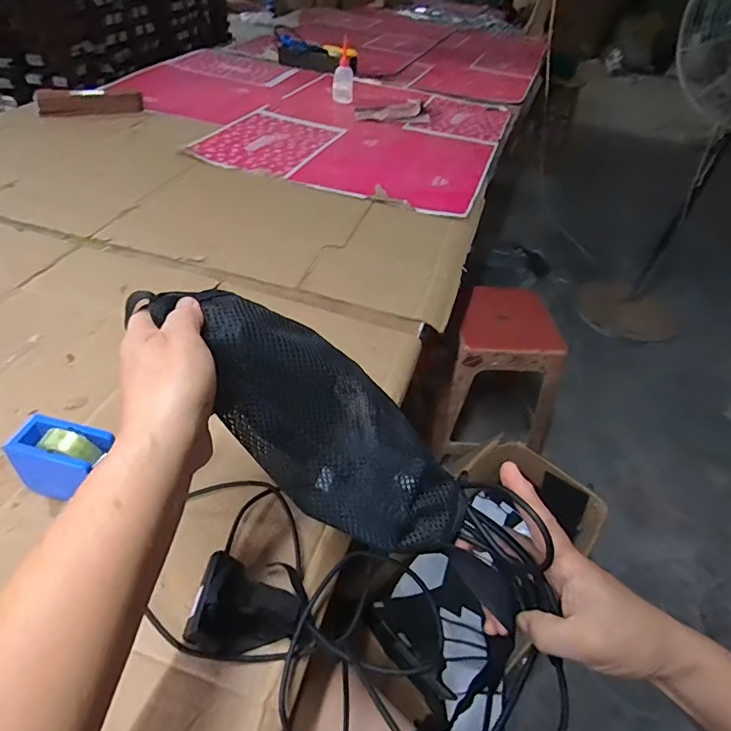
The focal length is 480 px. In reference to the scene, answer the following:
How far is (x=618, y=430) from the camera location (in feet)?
4.718

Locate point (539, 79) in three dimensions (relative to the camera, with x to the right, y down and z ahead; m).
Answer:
(0.755, -1.238, 2.069)

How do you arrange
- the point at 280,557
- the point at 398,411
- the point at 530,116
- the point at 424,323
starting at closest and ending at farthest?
the point at 398,411, the point at 280,557, the point at 424,323, the point at 530,116

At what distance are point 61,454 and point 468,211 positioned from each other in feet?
2.788

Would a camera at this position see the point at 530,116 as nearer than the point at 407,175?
No

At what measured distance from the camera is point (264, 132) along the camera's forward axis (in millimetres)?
1292

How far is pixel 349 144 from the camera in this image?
4.129 feet

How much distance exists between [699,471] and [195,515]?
1.476 meters

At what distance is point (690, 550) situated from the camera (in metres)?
1.260

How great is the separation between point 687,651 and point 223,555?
0.361m

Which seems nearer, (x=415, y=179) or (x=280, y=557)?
(x=280, y=557)

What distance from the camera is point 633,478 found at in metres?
1.374

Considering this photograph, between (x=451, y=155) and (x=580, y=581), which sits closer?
(x=580, y=581)

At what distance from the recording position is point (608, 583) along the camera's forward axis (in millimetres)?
324

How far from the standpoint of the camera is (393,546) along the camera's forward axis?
1.150 feet

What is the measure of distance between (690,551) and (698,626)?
0.682 ft

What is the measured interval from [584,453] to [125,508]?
1.390 meters

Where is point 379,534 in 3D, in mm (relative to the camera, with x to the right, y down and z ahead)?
(10, 124, 352)

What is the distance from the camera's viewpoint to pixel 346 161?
3.920 ft

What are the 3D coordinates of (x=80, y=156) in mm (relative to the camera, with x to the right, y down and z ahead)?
(-642, -471, 1076)

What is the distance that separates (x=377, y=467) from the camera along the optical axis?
0.357 m

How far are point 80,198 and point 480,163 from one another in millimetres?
929

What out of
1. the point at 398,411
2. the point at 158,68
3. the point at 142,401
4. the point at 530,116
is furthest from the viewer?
the point at 530,116
